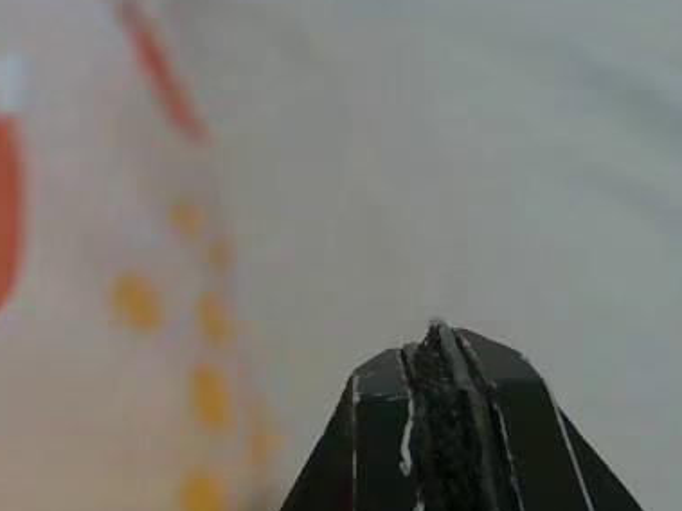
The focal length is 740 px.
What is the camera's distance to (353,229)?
1.046ft

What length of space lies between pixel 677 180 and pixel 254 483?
249 millimetres

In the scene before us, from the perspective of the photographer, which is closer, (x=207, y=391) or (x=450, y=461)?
(x=450, y=461)

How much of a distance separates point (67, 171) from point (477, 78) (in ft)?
0.825

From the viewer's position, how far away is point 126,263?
0.168 meters

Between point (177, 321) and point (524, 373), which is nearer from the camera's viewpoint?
point (524, 373)

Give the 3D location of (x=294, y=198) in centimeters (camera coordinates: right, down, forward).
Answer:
(-2.1, -2.5, 33.0)

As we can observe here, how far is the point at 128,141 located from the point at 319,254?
134mm

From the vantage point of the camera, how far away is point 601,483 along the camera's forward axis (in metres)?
0.068

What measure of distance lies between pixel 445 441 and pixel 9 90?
5.67 inches

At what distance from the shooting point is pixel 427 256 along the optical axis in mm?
310

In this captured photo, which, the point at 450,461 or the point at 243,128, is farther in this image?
the point at 243,128

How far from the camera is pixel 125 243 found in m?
0.171

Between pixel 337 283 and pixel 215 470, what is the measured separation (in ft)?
0.495

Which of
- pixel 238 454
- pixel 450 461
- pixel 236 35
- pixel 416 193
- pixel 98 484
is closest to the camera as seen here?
pixel 450 461

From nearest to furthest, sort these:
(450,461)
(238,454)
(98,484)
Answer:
(450,461)
(98,484)
(238,454)

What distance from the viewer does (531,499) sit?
0.066 m

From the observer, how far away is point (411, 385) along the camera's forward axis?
82 mm

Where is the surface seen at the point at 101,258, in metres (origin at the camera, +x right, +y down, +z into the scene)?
(-0.053, 0.001, 0.164)

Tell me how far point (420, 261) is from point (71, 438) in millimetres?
192

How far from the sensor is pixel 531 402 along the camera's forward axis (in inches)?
3.00

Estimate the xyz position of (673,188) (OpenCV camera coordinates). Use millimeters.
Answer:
(149, -30, 326)

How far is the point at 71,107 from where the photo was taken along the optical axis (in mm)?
180
